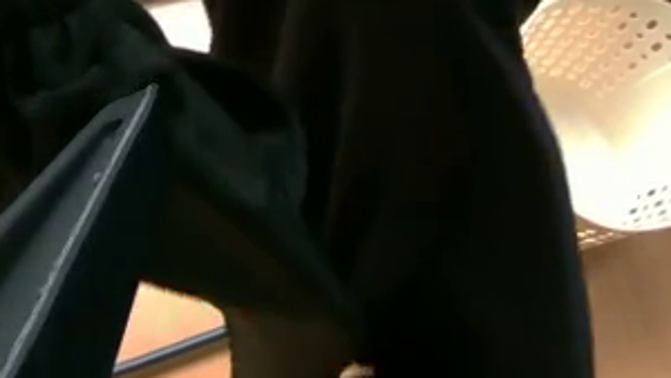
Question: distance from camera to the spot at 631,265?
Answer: Around 49.9 inches

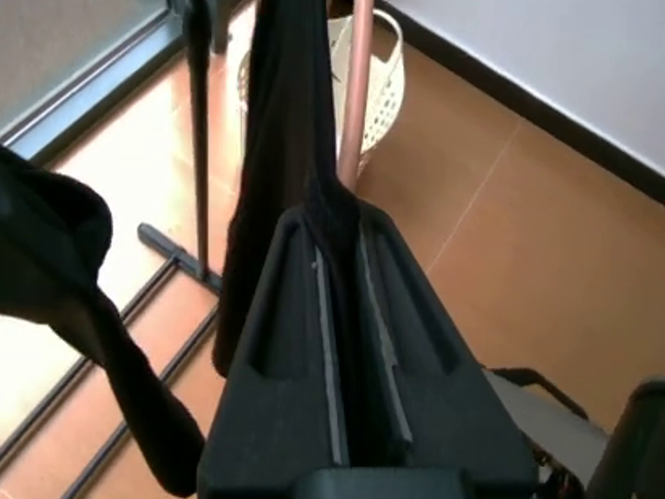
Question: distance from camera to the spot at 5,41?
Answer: Around 40.9 inches

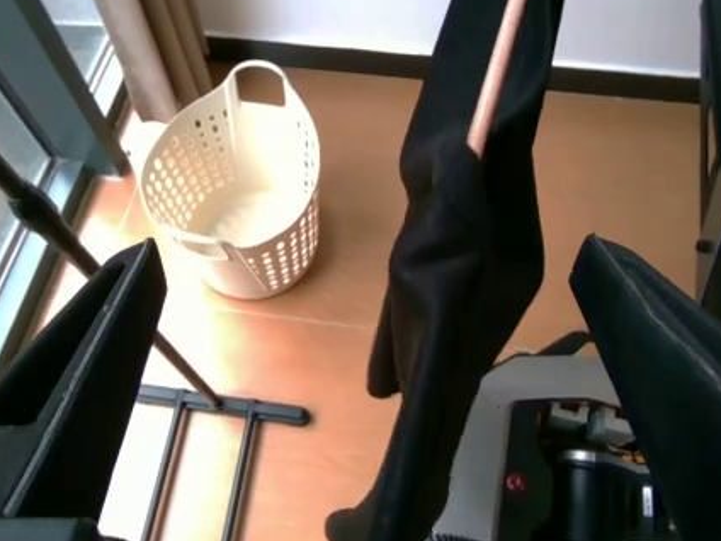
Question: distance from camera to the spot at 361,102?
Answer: Around 63.0 inches

